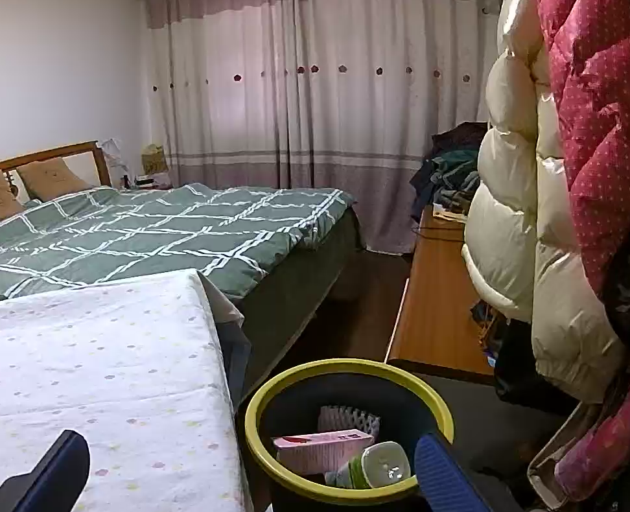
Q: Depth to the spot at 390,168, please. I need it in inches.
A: Maybe 115.9 inches.
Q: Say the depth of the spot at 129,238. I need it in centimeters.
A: Close to 157.4 centimeters.
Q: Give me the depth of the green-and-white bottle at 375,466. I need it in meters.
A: I'd say 0.338 meters.
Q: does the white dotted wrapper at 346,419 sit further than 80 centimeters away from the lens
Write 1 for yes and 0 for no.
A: 0
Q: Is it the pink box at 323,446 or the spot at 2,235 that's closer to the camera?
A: Going with the pink box at 323,446.
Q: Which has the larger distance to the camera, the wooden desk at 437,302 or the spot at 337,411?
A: I'd go with the wooden desk at 437,302.
